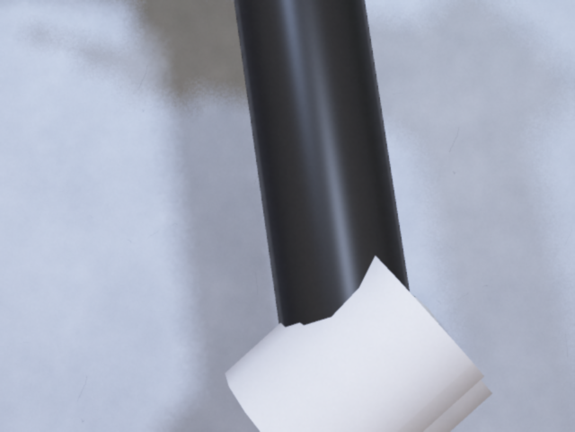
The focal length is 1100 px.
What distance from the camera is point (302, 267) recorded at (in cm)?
49.7

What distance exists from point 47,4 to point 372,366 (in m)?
0.50

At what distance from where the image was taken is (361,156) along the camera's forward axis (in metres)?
0.50

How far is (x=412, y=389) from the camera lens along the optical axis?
479mm

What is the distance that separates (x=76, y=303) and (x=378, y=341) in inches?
17.40

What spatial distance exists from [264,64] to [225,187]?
0.36 m

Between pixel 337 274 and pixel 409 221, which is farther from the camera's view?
pixel 409 221

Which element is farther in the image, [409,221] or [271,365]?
[409,221]

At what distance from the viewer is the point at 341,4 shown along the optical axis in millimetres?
512

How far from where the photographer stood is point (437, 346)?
1.561 feet

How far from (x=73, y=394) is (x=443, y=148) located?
13.76 inches

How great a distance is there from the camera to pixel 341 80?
1.656ft

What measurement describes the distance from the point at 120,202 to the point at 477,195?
280 mm

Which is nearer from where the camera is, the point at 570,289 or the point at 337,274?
the point at 337,274

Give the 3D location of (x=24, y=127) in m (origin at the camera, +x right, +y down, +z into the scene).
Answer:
(-0.206, -0.069, 0.864)

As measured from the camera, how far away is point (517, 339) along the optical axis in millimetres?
868

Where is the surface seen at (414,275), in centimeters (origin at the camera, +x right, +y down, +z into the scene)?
(10.0, 4.7, 86.7)

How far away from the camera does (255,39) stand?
516mm

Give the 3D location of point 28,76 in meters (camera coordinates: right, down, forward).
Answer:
(-0.203, -0.109, 0.863)

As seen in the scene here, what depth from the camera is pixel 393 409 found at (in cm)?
48.0
